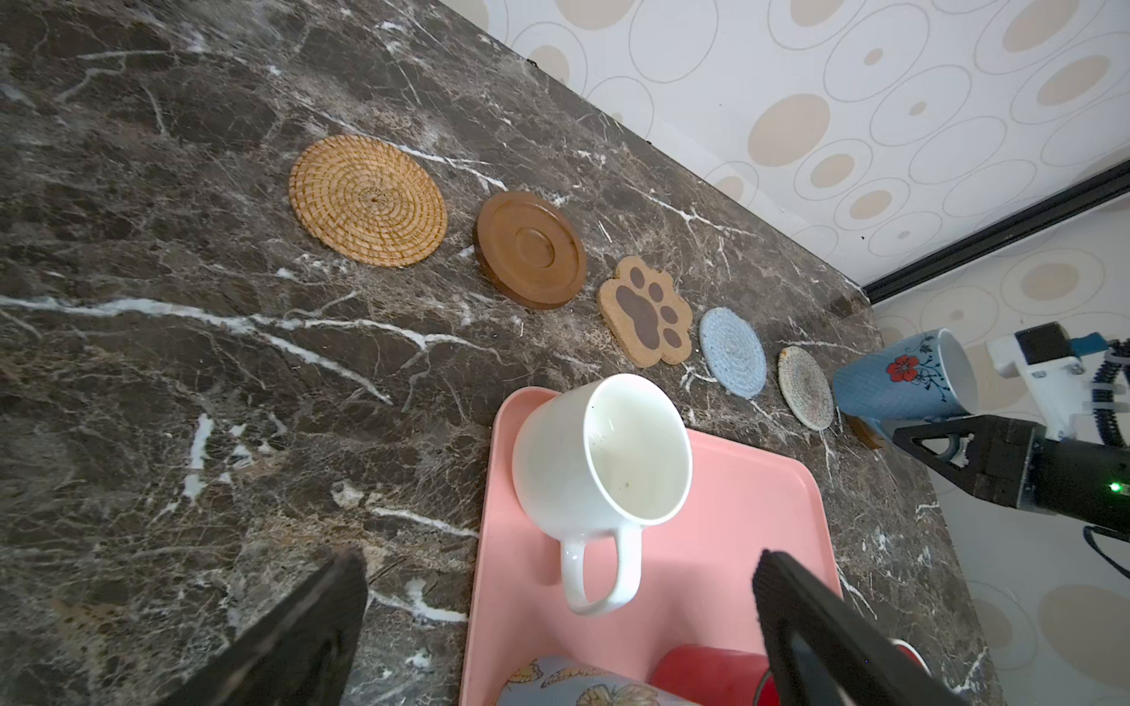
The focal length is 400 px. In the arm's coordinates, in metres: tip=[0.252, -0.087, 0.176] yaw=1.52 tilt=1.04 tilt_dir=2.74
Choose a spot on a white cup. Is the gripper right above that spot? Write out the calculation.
White cup: at (602, 447)
Where the gripper would land: (403, 577)
Offset right in the picture ≈ 0.135 m
Offset up in the picture ≈ 0.084 m
Picture right, in the arm's axes = (cos(yaw), sin(yaw)) = (cos(1.52), sin(1.52)) = (0.051, 0.999)
Picture up, in the arm's axes = (-sin(yaw), cos(yaw)) = (-0.999, 0.051)
Move = offset right × picture right + offset up × picture up = 0.135 × (0.051, 0.999) + 0.084 × (-0.999, 0.051) = (-0.077, 0.139) m
Goal = tip + move = (0.252, -0.087) + (-0.077, 0.139) = (0.175, 0.052) m
Length of the move = √((-0.077)² + 0.139²) = 0.159 m
Lined up (within 0.02 m)? 0.159 ≥ 0.02, so no
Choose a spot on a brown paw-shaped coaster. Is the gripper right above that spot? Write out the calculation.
Brown paw-shaped coaster: at (645, 310)
Where the gripper would land: (403, 577)
Offset right in the picture ≈ 0.197 m
Offset up in the picture ≈ 0.224 m
Picture right, in the arm's axes = (cos(yaw), sin(yaw)) = (cos(1.52), sin(1.52)) = (0.051, 0.999)
Picture up, in the arm's axes = (-sin(yaw), cos(yaw)) = (-0.999, 0.051)
Move = offset right × picture right + offset up × picture up = 0.197 × (0.051, 0.999) + 0.224 × (-0.999, 0.051) = (-0.214, 0.208) m
Goal = tip + move = (0.252, -0.087) + (-0.214, 0.208) = (0.038, 0.121) m
Length of the move = √((-0.214)² + 0.208²) = 0.298 m
Lined up (within 0.02 m)? 0.298 ≥ 0.02, so no
